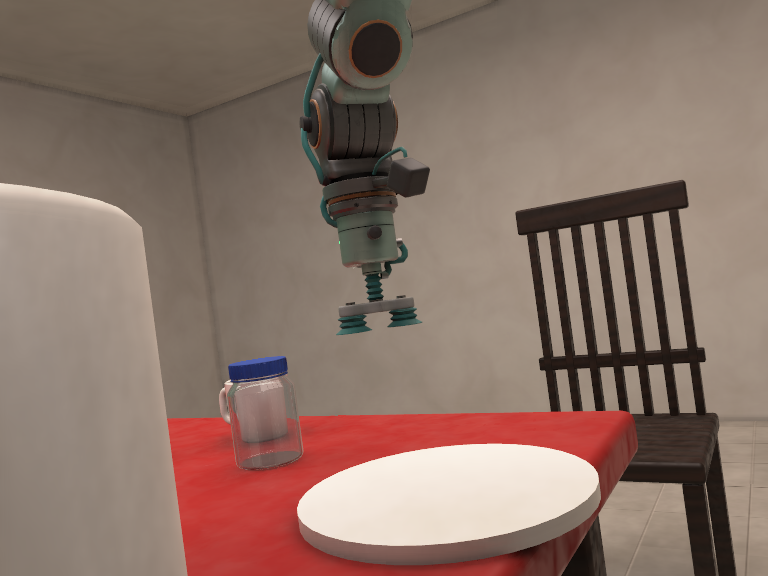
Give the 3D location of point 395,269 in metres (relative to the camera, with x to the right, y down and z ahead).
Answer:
(0.082, -0.132, 4.530)

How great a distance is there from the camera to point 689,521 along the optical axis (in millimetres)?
1422

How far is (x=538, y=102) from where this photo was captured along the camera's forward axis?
154.79 inches

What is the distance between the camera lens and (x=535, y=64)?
3927mm

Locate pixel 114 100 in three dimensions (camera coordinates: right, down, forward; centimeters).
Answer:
(-207.5, -144.3, 488.3)

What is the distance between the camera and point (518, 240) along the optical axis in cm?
405.2

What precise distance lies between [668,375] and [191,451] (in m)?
1.428

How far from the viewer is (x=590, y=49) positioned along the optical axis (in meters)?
3.754

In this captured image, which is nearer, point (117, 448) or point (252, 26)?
point (117, 448)

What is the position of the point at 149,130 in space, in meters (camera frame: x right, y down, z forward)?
(-1.901, -1.277, 5.143)

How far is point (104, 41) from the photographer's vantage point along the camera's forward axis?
386.4 centimetres

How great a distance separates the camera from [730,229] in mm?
3440

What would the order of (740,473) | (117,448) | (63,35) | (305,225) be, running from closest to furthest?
(117,448) → (740,473) → (63,35) → (305,225)

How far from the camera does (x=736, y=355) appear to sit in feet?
11.359

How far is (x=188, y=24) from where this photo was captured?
12.432 ft

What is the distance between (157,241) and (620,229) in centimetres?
407.5

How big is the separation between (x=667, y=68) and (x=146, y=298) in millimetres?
3888

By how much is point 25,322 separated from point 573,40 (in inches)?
161.32

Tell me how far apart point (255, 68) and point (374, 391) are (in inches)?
99.12

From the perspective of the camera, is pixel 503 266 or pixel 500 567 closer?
pixel 500 567

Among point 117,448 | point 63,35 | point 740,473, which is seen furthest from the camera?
point 63,35

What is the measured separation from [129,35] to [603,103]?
112.76 inches
